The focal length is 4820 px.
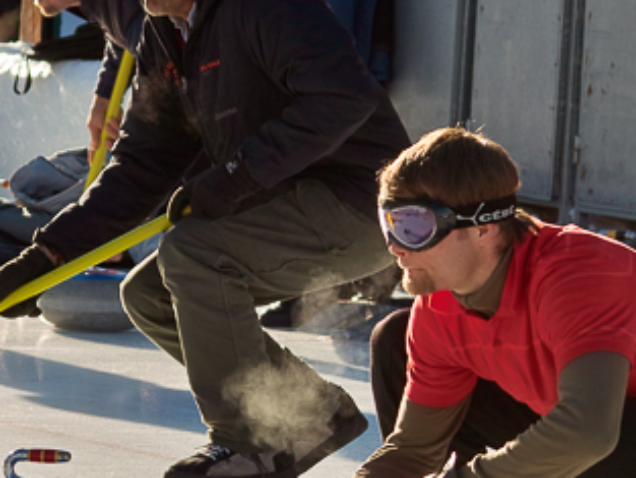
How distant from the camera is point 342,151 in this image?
11.1 metres

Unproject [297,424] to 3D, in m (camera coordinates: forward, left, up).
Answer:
(11.10, 0.05, -0.43)

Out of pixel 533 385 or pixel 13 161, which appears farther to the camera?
pixel 13 161

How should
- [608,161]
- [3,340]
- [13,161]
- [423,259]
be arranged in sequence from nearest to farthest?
[423,259] → [3,340] → [608,161] → [13,161]

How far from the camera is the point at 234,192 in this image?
10.7 m

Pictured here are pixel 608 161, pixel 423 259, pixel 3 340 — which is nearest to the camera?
pixel 423 259

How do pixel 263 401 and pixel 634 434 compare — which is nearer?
pixel 634 434

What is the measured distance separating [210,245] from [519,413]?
2.98 meters

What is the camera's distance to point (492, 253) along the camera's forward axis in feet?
23.7

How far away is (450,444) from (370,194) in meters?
3.25

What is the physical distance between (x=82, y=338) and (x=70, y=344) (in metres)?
0.32

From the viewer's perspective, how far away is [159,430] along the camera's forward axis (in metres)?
12.4

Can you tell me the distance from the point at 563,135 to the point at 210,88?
10.4m

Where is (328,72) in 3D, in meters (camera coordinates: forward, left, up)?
(10.58, -0.02, 0.36)

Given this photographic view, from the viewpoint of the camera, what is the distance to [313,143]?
10.6m

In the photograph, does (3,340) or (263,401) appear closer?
(263,401)

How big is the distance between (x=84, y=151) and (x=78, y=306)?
435 cm

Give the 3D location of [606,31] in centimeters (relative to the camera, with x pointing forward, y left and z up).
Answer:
(2058, -123, 88)

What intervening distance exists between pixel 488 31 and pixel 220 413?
1109cm

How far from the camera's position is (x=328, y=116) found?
34.8 feet

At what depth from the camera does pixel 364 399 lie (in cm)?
1378

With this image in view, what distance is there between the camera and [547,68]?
21.3 metres

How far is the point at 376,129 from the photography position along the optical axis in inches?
438
